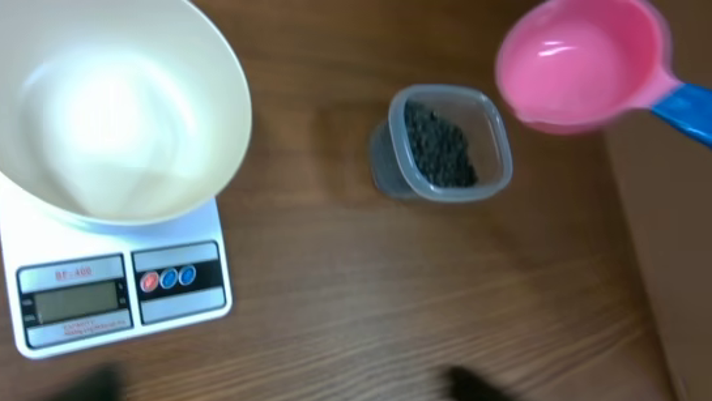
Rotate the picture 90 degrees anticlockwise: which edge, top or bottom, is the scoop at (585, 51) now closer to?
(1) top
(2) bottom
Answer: 1
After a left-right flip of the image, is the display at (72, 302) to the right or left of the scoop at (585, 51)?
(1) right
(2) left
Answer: 1
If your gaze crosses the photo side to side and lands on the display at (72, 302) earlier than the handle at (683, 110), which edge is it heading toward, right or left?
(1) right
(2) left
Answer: 1
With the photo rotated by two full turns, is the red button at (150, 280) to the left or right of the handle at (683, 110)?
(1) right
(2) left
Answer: 2
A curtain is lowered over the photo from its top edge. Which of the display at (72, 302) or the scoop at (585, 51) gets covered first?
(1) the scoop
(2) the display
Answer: 1
